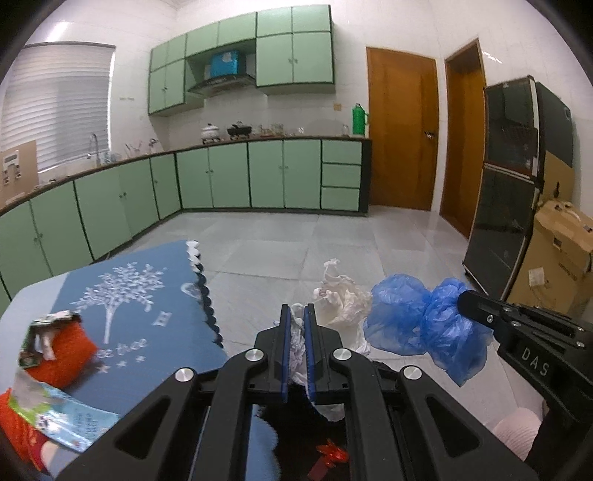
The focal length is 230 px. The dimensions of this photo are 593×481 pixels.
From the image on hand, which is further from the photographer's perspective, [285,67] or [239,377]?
[285,67]

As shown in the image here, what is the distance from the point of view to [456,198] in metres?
2.158

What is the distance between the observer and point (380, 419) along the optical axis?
4.5 centimetres

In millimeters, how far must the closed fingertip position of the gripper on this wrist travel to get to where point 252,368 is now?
63

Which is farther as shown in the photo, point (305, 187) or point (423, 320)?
point (305, 187)

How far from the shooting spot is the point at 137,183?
1696 millimetres

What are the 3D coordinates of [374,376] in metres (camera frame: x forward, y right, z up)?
(0.064, 0.026, -0.041)

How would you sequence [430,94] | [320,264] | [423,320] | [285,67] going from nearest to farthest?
[423,320] → [320,264] → [285,67] → [430,94]

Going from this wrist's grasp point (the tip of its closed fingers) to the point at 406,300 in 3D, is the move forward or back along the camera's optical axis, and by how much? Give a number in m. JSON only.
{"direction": "forward", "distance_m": 0.029}

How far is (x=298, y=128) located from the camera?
2.330 meters

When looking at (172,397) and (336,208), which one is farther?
(336,208)

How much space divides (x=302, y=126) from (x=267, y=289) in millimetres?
2002

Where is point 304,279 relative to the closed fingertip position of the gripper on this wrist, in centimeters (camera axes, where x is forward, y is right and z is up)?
(111.1, 4.0, -11.4)

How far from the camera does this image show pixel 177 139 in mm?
2566

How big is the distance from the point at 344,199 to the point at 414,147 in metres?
1.167

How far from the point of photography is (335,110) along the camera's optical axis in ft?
7.122

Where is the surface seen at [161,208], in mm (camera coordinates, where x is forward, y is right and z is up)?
(2095, -1457, 463)

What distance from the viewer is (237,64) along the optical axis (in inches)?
72.41

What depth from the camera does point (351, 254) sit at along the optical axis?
1.486m

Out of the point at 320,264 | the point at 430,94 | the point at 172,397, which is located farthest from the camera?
the point at 430,94

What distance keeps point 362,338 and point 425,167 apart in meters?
2.817

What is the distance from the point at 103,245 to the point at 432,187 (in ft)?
11.498

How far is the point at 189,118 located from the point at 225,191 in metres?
1.342

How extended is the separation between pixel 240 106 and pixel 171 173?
45.06 inches

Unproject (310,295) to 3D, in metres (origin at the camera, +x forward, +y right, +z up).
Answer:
(1.114, 0.065, -0.216)

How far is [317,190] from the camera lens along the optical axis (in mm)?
2122

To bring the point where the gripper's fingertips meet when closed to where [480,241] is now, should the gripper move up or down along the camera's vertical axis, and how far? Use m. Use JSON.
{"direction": "up", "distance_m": 0.094}
